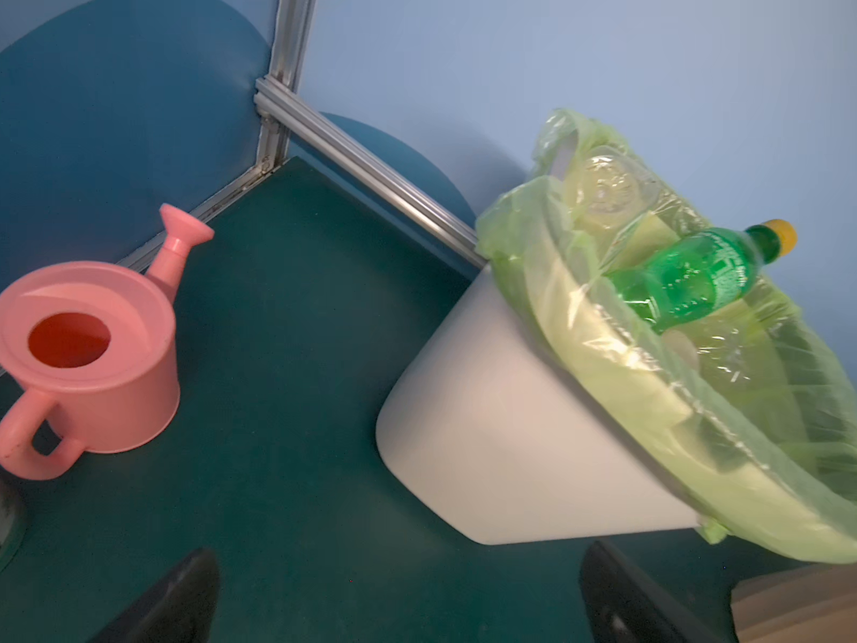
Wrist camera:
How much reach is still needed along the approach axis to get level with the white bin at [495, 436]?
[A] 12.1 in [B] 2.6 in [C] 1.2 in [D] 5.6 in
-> D
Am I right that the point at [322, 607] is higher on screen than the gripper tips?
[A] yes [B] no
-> B
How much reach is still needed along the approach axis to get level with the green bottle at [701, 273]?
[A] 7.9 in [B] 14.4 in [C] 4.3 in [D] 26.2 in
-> A
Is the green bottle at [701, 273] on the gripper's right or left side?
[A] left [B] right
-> B
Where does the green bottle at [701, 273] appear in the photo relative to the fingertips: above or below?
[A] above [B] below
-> A
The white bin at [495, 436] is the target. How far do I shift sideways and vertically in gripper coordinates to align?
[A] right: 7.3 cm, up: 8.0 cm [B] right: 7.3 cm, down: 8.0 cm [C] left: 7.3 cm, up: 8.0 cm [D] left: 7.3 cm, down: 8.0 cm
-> B
